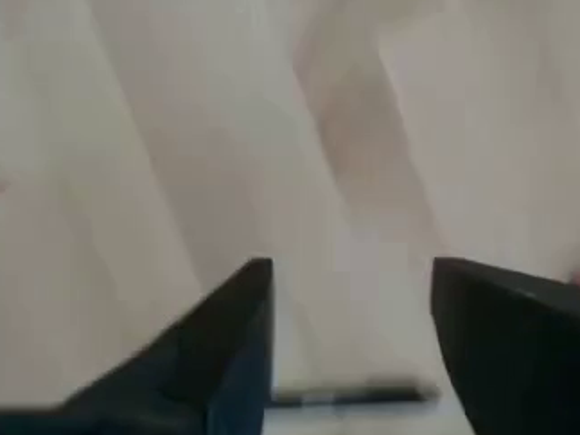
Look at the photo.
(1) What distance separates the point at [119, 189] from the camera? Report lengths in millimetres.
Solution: 328 millimetres.
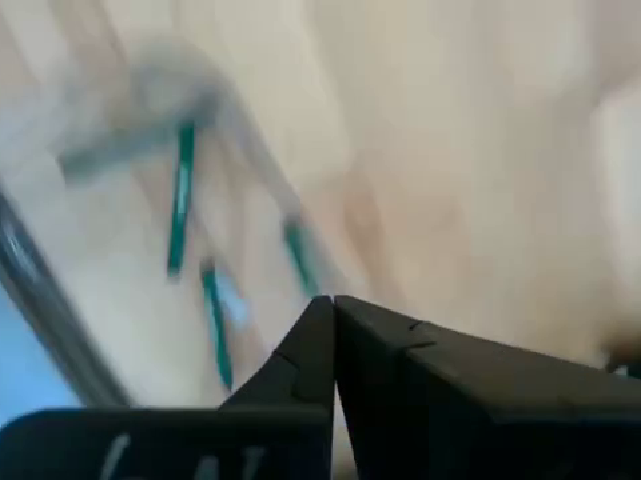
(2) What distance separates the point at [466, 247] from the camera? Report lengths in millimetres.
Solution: 274 millimetres.
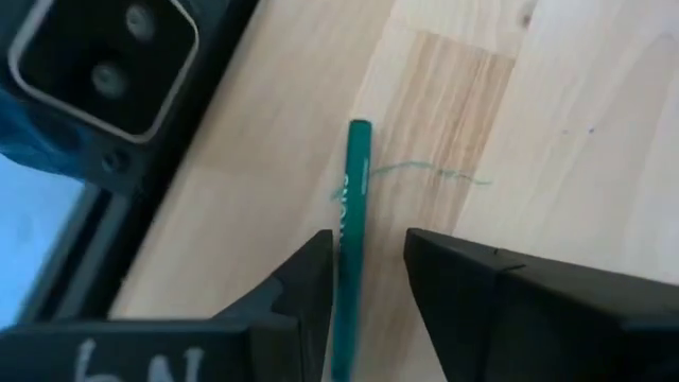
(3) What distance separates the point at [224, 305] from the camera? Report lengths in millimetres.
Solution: 110 millimetres.
